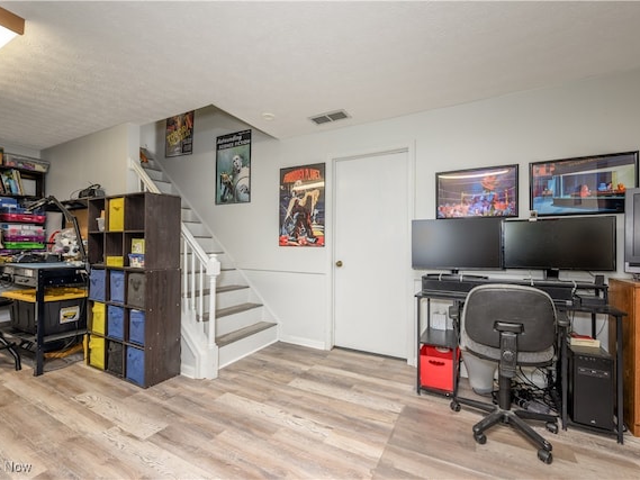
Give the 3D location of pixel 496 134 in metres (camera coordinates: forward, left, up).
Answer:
(2.57, -1.54, 0.92)

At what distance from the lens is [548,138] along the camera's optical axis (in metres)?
2.38

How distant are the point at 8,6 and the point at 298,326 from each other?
330 centimetres

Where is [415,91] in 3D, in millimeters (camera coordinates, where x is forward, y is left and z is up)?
(2490, -801, 1240)

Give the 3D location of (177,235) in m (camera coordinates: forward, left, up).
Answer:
(2.76, 1.29, 0.04)

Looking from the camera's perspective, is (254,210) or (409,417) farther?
(254,210)

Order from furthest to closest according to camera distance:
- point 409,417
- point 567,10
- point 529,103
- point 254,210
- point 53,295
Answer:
point 254,210
point 53,295
point 529,103
point 409,417
point 567,10

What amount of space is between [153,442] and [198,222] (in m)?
2.96

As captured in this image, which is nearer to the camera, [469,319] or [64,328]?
[469,319]

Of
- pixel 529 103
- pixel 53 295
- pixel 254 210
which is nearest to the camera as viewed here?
pixel 529 103

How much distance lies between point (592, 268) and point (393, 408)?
1.73m

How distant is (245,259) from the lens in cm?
390

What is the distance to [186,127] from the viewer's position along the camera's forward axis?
14.1 feet

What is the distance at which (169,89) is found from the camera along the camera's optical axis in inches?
102

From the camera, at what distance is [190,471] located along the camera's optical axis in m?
1.58

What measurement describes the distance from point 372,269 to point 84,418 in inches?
101

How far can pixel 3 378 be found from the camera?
264 centimetres

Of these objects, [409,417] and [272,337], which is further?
[272,337]

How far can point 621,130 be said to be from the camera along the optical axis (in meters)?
2.17

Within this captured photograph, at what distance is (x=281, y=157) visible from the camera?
11.9ft

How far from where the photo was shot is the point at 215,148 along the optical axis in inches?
160

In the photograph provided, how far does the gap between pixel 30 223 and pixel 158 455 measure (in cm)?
392

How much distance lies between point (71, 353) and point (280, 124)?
3245mm
